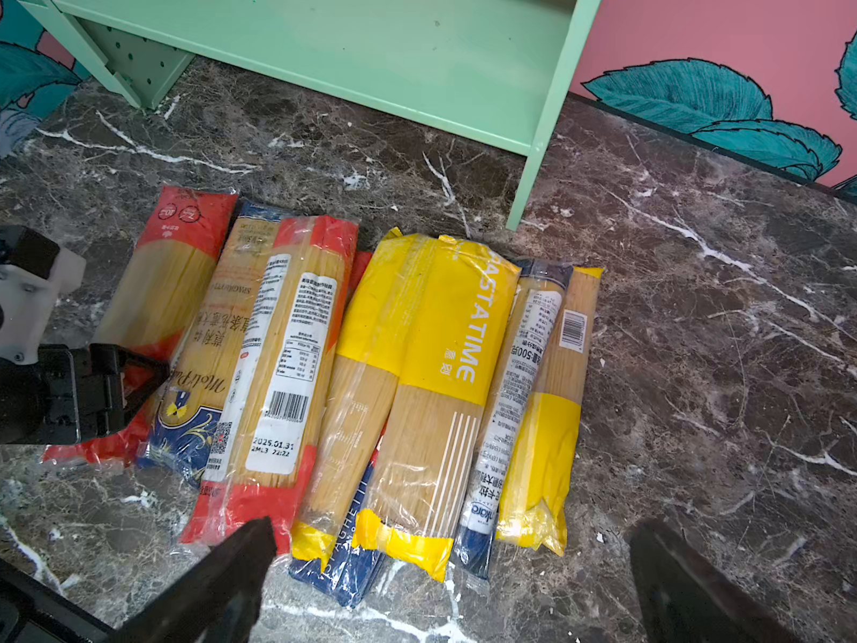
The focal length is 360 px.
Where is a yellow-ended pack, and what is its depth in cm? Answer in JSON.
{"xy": [406, 521], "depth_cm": 26.9}
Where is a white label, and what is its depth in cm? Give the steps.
Position in the image: (292, 384)
Endpoints: (275, 369), (315, 380)
Span in the image = √((315 - 275)² + (380 - 369)²) = 41 px
Physical span ≈ 3.3 cm
Distance = focal length × physical span / span in the image = 360 × 3.3 / 41 = 29.0 cm
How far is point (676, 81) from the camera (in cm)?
46.8
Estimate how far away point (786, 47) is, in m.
0.40
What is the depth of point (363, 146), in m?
0.46
